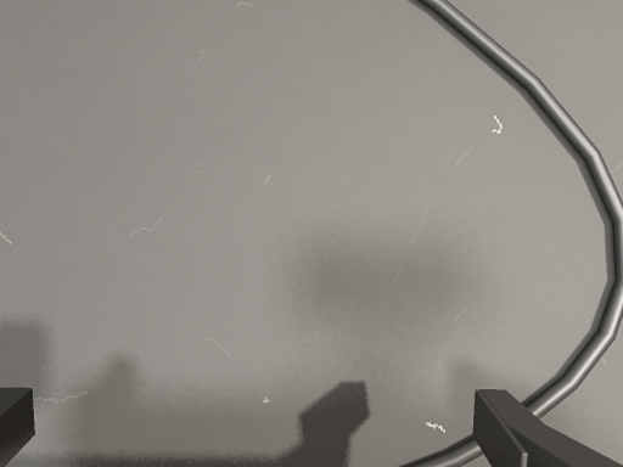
**Question:** Estimate the real-world distance between the point at [319, 155] and the point at [293, 352].
A. 5.4 inches
B. 10.9 inches
C. 1.3 inches
D. 2.7 inches
**Answer:** D.

**Question:** What's the camera's distance to the point at [361, 45]?
A. 5.2 inches
B. 11.9 inches
C. 7.8 inches
**Answer:** C.

**Question:** What is the true 3D distance from the point at [79, 114] to the point at [422, 251]?
A. 20.2 inches
B. 12.8 inches
C. 5.1 inches
D. 8.1 inches
**Answer:** C.

